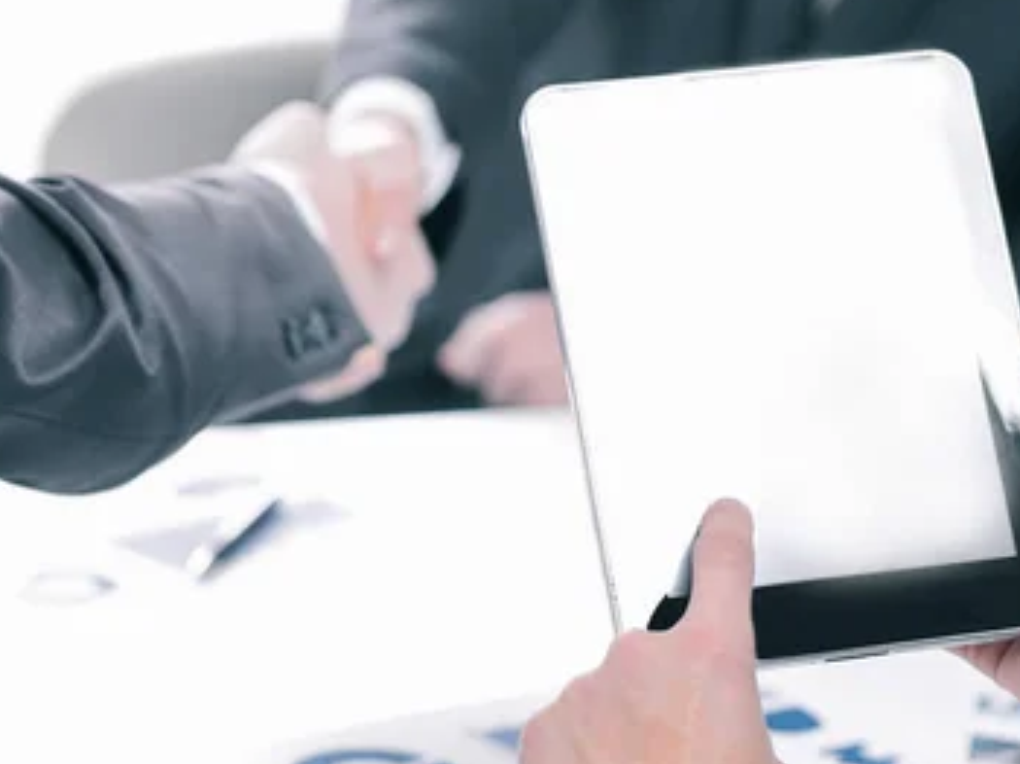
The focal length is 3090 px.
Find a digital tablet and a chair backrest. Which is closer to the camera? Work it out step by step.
Digital tablet: pixel (799, 345), depth ≈ 129.6 cm
Chair backrest: pixel (179, 112), depth ≈ 206.3 cm
Depths: 129.6 < 206.3
Closer: digital tablet
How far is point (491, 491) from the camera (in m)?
1.665
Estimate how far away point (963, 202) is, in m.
1.332
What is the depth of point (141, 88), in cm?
204.6
